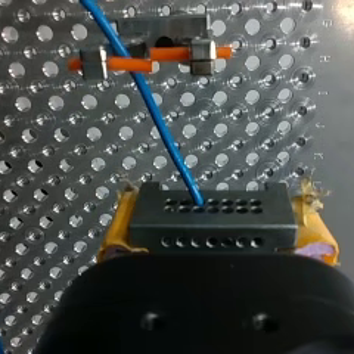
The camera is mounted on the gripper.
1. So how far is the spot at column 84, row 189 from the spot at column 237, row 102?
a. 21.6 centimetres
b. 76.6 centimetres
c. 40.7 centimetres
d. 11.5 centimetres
d.
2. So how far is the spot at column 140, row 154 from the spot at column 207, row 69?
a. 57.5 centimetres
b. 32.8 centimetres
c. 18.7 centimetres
c.
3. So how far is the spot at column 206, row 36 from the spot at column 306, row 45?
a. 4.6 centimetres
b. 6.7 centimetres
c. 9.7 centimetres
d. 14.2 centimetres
d.
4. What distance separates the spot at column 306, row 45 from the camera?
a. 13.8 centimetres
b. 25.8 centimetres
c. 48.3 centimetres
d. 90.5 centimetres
b.
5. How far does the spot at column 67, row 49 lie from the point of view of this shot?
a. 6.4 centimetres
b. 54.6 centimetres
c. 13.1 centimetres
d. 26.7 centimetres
d.
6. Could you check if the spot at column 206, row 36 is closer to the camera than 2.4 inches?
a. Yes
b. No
b.
